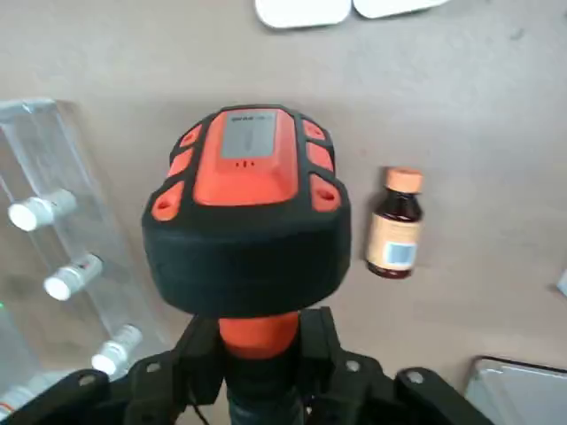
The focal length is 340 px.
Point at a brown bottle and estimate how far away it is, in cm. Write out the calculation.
Position in the image: (394, 227)
Opposite edges: (386, 277), (405, 168)
Span in pixels = sqrt((405 - 386)**2 + (277 - 168)**2) = 111 px
Actual span ~ 10.0 cm
Depth = focal length * actual span / span in pixels = 340 * 10.0 / 111 = 30.6 cm
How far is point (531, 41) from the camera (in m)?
0.269
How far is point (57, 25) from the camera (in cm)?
32.6
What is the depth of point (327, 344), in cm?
11.5
